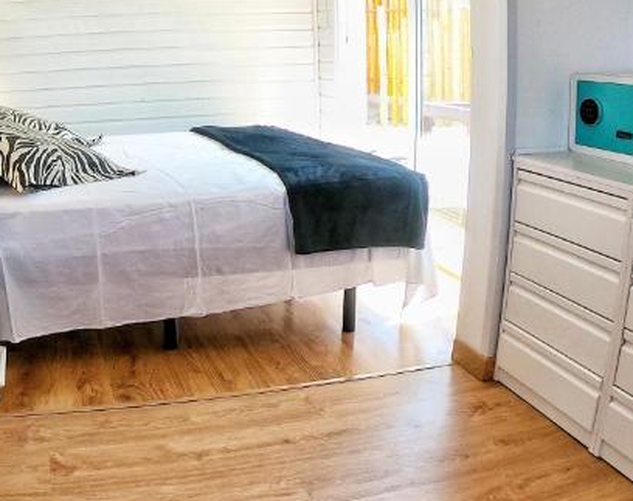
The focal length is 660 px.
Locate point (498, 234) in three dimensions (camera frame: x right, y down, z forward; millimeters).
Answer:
(643, -75, 2754)

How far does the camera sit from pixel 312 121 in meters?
5.11

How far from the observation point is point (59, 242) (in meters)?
2.47

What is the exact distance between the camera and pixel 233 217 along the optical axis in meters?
2.77

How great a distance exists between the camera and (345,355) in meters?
2.99

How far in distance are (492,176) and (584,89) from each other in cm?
44

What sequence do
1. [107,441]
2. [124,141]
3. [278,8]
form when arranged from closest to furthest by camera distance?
[107,441] < [124,141] < [278,8]

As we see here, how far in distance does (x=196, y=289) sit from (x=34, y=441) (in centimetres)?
90

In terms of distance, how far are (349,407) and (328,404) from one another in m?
0.08

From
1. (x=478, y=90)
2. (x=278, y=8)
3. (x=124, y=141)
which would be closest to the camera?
(x=478, y=90)

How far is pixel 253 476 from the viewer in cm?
215

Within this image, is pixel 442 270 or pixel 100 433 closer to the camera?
pixel 100 433

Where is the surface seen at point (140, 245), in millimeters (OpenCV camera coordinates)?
(-724, -17, 2611)

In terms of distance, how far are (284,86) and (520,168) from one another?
2667mm

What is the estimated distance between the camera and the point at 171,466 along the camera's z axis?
215 cm

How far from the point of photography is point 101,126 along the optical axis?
14.5 feet

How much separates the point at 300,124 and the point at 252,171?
2136 mm

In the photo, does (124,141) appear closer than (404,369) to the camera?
No

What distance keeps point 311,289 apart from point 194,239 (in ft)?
1.91

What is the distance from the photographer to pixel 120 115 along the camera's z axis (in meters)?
4.47

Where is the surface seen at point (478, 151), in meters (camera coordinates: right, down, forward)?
(0.58, -0.40, 2.75)

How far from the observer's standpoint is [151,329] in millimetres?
3133

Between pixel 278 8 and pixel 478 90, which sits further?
pixel 278 8
